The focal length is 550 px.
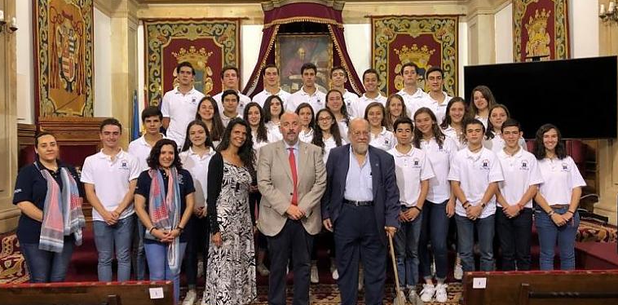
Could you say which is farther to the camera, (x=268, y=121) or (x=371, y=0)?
(x=371, y=0)

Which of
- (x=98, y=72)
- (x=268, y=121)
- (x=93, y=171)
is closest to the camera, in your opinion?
(x=93, y=171)

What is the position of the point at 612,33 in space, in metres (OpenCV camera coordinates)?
(3.03, -1.19, 5.51)

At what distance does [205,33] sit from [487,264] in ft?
22.5

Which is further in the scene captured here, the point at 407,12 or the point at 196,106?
the point at 407,12

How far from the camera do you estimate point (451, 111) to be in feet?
15.5

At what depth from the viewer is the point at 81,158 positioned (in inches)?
239

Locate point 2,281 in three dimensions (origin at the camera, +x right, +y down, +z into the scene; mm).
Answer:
(-2474, 1044, 4454)

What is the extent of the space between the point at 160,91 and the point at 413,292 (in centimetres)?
663

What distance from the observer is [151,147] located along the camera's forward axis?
14.6 feet

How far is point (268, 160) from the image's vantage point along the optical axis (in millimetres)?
4030

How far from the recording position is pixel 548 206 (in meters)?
4.19

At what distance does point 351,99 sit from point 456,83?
4.33m

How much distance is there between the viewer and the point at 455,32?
9570 mm

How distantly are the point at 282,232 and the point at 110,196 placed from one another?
126cm

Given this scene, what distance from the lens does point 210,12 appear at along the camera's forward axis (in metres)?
9.60

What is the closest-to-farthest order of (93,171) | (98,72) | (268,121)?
(93,171) < (268,121) < (98,72)

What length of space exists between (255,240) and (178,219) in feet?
3.85

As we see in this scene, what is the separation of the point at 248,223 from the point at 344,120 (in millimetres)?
1561

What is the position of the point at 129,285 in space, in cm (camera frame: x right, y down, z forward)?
(-96, 71, 294)

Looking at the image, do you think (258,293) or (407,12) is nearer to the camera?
(258,293)

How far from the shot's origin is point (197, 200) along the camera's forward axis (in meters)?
4.36

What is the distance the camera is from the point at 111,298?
290 centimetres
